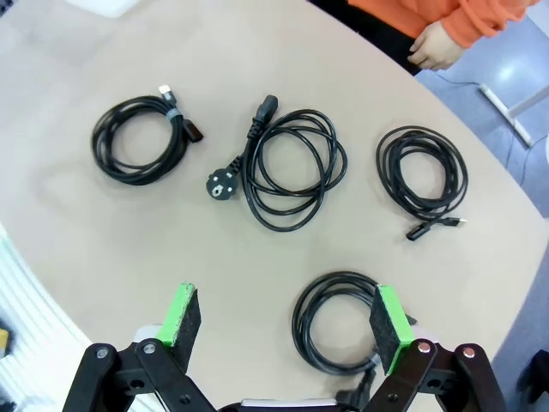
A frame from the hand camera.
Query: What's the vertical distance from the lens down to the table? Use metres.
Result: 0.371 m
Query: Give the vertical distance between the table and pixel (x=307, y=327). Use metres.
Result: 0.015 m
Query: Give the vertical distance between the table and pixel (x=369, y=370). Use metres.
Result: 0.021 m
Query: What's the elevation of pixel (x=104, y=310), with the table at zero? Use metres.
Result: 0.000 m
